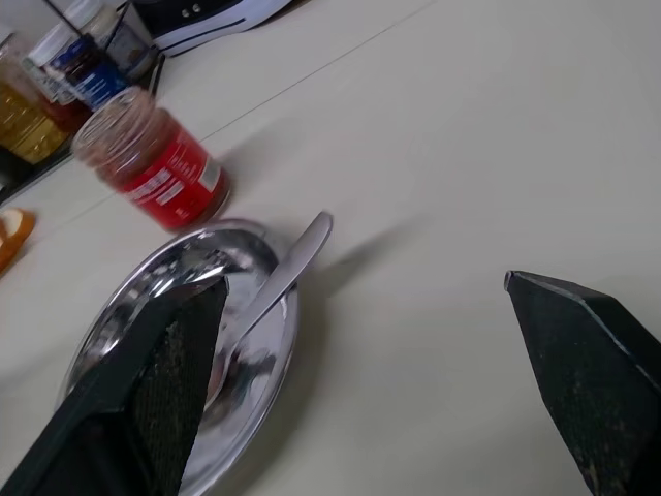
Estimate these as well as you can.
What's the range from the camera to the spoon seen at (x=279, y=284)?
About 0.169 m.
What's the range from the camera to the jar seen at (x=156, y=165)?
About 0.241 m.
What's the range from the camera to the surface at (x=371, y=87)?
About 0.274 m.
What's the range from the camera to the surface at (x=369, y=229)?
About 0.198 m.
What's the range from the camera to the surface at (x=212, y=34)?
About 0.490 m.
What's the range from the camera to the surface at (x=397, y=324)?
About 0.160 m.
Is the surface at (x=142, y=302) farther from the camera than the surface at (x=565, y=318)? (yes/no)
Yes.
